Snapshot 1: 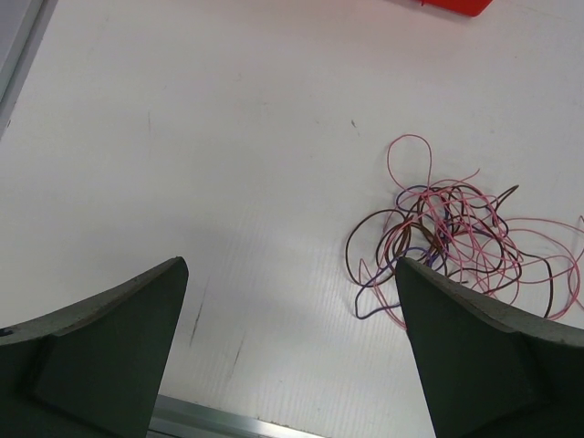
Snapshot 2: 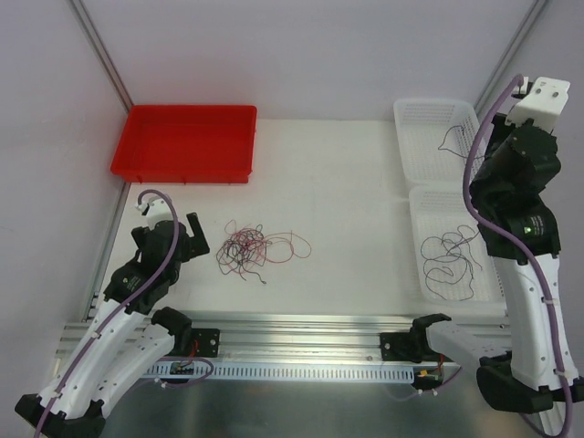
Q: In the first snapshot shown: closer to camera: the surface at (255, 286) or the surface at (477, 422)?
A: Closer: the surface at (477, 422)
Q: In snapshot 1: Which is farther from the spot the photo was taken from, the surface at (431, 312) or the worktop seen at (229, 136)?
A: The worktop seen at (229, 136) lies farther out.
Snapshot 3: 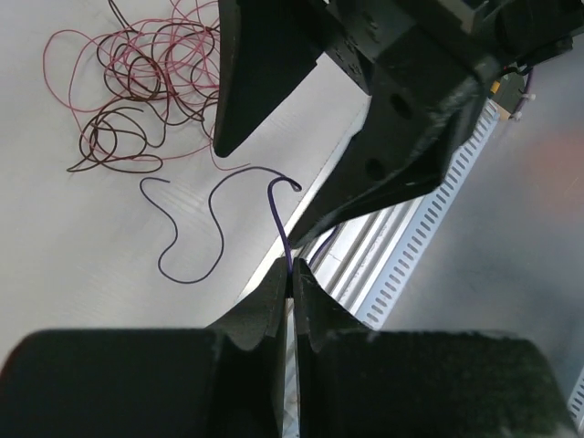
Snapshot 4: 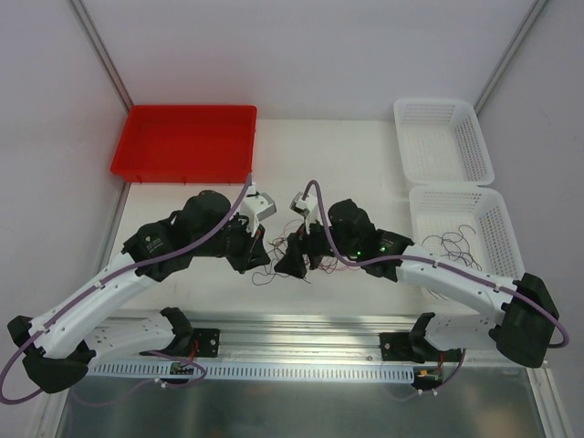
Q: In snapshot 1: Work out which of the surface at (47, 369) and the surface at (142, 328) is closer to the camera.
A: Should be the surface at (47, 369).
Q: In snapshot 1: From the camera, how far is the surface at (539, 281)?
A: Around 12.6 inches.
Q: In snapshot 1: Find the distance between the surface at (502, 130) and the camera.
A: It's roughly 13.1 inches from the lens.
